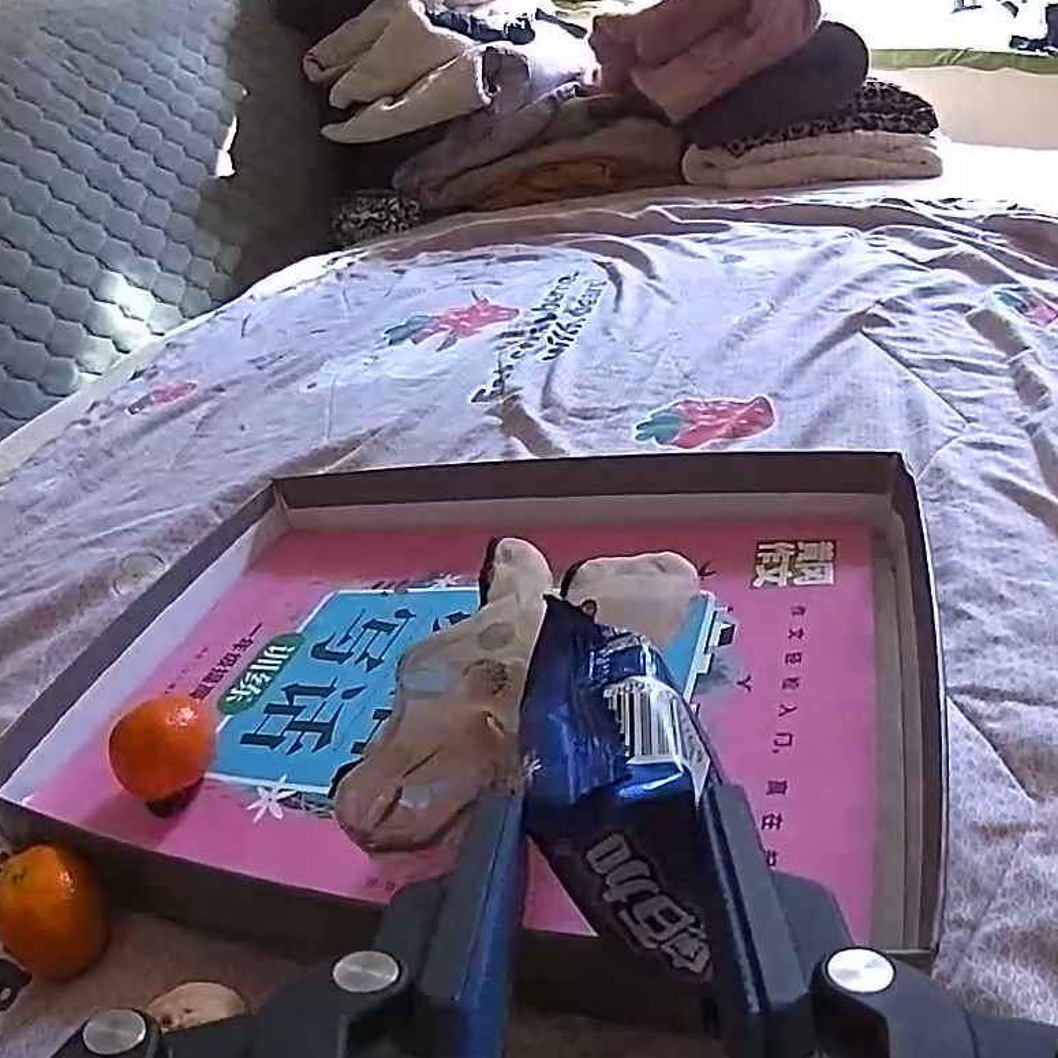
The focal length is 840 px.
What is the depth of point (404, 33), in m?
1.100
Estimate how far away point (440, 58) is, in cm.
112.6
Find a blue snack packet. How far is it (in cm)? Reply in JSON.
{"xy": [620, 765], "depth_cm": 11.9}
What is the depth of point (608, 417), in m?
0.463
